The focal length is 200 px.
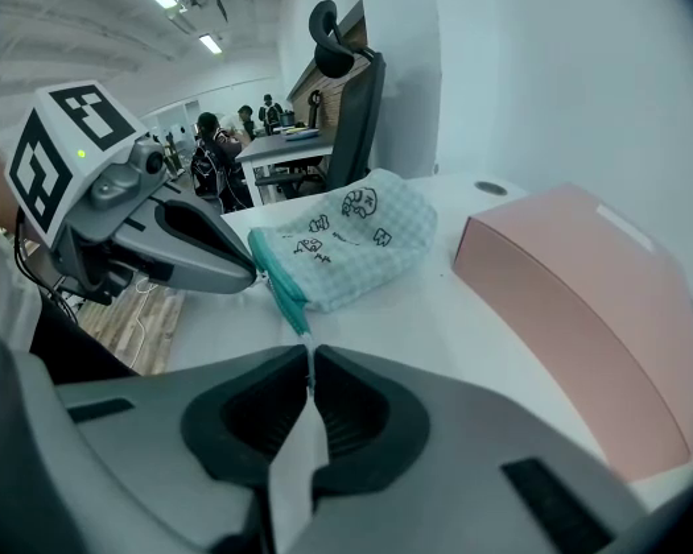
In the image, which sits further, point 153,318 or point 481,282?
point 153,318

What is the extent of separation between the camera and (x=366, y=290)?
17.1 cm

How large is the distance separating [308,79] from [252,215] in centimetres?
309.9

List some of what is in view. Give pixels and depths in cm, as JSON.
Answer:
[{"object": "pouch", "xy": [351, 232], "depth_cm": 20.4}]

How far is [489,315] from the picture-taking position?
0.497ft

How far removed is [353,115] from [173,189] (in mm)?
495

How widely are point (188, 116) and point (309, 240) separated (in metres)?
6.30

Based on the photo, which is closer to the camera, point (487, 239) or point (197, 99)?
point (487, 239)

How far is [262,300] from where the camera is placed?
0.17 meters

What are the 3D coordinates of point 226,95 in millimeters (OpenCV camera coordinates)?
(-2981, -4650, 3258)

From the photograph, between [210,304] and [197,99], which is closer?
[210,304]

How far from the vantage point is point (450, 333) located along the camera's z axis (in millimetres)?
145

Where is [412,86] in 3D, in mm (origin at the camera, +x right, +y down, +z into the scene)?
(202, -504, 392)

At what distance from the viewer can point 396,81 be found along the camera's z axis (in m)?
0.43

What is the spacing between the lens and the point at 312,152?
0.92 metres

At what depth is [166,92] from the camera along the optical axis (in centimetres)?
236.2

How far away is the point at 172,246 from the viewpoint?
0.323 feet

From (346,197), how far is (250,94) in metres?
6.25
